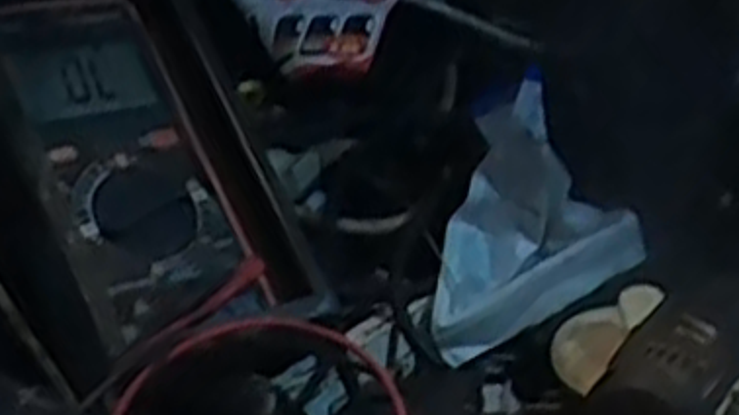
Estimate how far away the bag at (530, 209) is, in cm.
60.2
